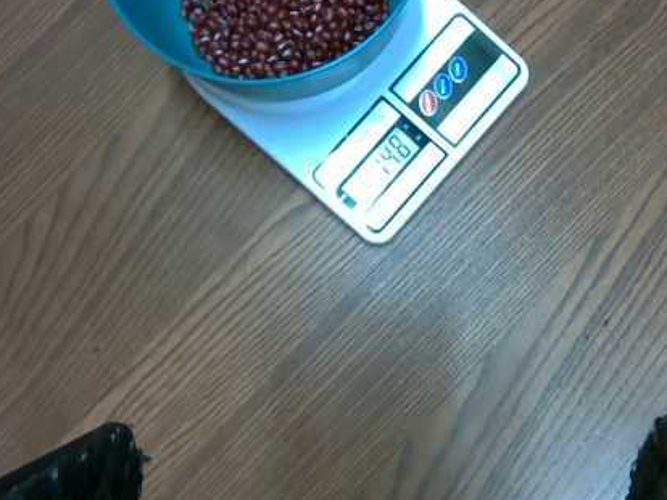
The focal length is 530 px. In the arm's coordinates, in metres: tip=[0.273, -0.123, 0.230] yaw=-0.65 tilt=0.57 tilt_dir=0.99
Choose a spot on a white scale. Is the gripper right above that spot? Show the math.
White scale: pixel (369, 141)
Spot straight below the gripper: (408, 367)
Error right in the image ≈ -0.026 m
Error up in the image ≈ 0.138 m
Image right, in the arm's axes = (cos(yaw), sin(yaw)) = (cos(-0.65), sin(-0.65)) = (0.796, -0.605)
Image up, in the arm's axes = (-sin(yaw), cos(yaw)) = (0.605, 0.796)
Move = error right · image right + error up · image up = -0.026 · (0.796, -0.605) + 0.138 · (0.605, 0.796) = (0.063, 0.126) m
New position = tip + move = (0.273, -0.123) + (0.063, 0.126) = (0.336, 0.003) m
Length of the move = √(0.063² + 0.126²) = 0.141 m
Lined up (within 0.02 m)? 0.141 ≥ 0.02, so no
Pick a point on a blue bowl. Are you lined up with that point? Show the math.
Blue bowl: pixel (158, 2)
Spot straight below the gripper: (408, 367)
Error right in the image ≈ -0.140 m
Error up in the image ≈ 0.201 m
Image right, in the arm's axes = (cos(yaw), sin(yaw)) = (cos(-0.65), sin(-0.65)) = (0.796, -0.605)
Image up, in the arm's axes = (-sin(yaw), cos(yaw)) = (0.605, 0.796)
Move = error right · image right + error up · image up = -0.140 · (0.796, -0.605) + 0.201 · (0.605, 0.796) = (0.010, 0.245) m
New position = tip + move = (0.273, -0.123) + (0.010, 0.245) = (0.283, 0.122) m
Length of the move = √(0.010² + 0.245²) = 0.245 m
Lined up (within 0.02 m)? 0.245 ≥ 0.02, so no
